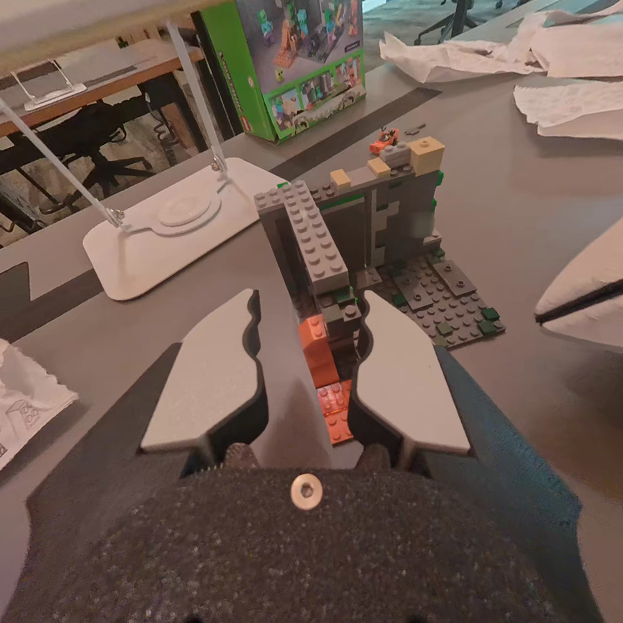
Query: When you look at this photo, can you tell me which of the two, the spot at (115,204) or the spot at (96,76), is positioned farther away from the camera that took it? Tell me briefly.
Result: The spot at (96,76) is further.
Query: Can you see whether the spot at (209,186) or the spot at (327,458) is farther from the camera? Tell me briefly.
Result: Farther: the spot at (209,186)
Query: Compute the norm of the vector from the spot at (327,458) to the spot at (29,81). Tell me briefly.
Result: I'd say 180 centimeters.
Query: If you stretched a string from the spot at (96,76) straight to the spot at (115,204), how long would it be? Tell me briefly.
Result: About 132 centimeters, straight-line.
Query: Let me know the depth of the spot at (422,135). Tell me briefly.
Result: That's 33 centimeters.
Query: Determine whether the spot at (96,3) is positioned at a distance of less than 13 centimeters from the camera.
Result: no
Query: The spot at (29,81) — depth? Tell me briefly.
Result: 106 centimeters or so.
